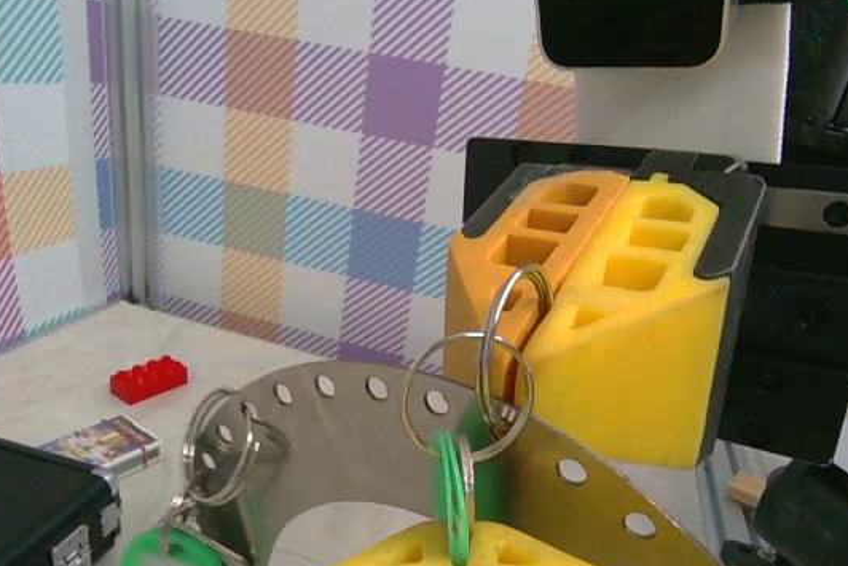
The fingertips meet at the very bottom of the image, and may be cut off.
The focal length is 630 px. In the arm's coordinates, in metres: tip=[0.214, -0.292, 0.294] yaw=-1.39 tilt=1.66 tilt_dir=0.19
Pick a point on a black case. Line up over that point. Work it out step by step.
Black case: at (26, 503)
Going straight down, the gripper lands at: (460, 562)
Gap right in the image ≈ -0.232 m
Gap up in the image ≈ 0.234 m
Image right, in the arm's axes = (cos(yaw), sin(yaw)) = (cos(-1.39), sin(-1.39)) = (0.180, -0.984)
Image up, in the arm's axes = (-sin(yaw), cos(yaw)) = (0.984, 0.180)
Move = gap right × image right + gap up × image up = -0.232 × (0.180, -0.984) + 0.234 × (0.984, 0.180) = (0.188, 0.270) m
New position = tip + move = (0.214, -0.292) + (0.188, 0.270) = (0.402, -0.022) m
Distance to move = √(0.188² + 0.270²) = 0.329 m
Lined up before moving (within 0.02 m)? 0.329 ≥ 0.02, so no
